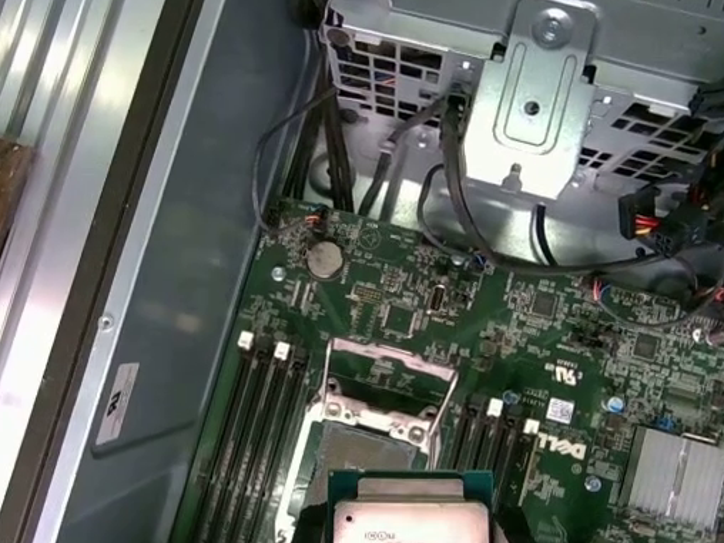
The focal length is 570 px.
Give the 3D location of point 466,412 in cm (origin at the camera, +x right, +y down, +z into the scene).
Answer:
(5.6, 7.5, 29.7)

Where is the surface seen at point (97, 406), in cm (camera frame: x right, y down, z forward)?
(-7.9, 4.1, 16.6)

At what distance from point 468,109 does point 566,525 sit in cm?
21.9

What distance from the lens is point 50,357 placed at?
0.543 ft

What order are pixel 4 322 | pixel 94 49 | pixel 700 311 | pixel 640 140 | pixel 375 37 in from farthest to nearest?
pixel 94 49 > pixel 4 322 > pixel 700 311 > pixel 640 140 > pixel 375 37

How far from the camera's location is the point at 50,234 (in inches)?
13.93

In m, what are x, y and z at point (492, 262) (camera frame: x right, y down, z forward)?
(0.068, -0.004, 0.297)

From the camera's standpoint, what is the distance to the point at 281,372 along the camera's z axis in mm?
308

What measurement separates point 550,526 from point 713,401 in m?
0.109

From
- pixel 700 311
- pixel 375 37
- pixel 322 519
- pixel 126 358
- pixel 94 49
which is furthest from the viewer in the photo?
pixel 94 49

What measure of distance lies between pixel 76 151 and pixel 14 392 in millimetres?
156

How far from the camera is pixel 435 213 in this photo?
335mm

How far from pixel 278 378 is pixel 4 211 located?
0.670 feet

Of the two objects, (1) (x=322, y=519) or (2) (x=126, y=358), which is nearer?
(1) (x=322, y=519)

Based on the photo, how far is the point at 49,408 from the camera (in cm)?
16.3

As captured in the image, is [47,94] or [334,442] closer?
[334,442]

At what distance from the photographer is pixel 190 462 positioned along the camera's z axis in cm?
30.6

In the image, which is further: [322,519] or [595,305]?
[595,305]

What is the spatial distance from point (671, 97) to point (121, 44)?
32.2cm

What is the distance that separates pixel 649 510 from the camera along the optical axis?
28.4 cm

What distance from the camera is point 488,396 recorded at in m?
0.300

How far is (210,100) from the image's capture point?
201 millimetres

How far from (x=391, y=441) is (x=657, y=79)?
0.211 metres
